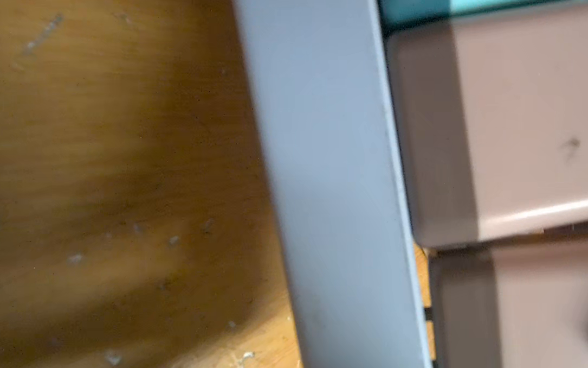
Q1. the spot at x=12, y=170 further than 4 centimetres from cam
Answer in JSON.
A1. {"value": true}

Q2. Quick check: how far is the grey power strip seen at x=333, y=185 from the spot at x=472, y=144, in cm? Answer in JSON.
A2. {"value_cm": 2.6}

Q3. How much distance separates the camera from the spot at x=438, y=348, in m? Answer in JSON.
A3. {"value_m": 0.067}

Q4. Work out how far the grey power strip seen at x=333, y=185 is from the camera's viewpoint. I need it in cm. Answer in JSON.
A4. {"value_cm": 6.8}

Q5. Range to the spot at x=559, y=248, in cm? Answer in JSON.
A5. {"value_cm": 6.1}

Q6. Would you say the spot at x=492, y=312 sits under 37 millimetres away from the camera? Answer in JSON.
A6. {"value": false}

